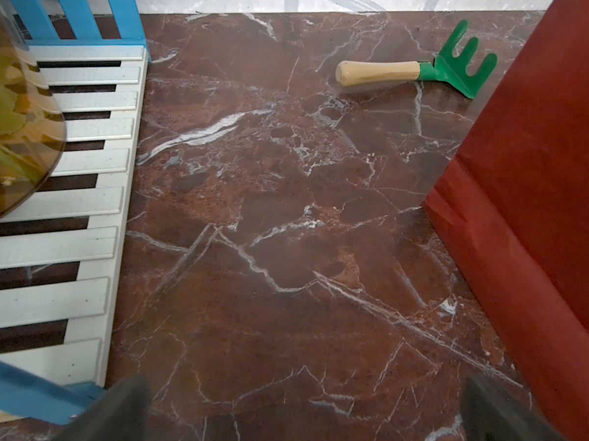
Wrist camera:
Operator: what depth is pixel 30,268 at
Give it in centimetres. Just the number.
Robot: 20
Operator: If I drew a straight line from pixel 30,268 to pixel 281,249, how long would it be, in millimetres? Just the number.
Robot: 148
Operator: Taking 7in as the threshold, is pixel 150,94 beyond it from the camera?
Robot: yes
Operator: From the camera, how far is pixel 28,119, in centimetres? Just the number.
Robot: 21
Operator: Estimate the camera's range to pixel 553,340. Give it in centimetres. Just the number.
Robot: 17
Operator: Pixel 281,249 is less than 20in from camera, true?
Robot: yes
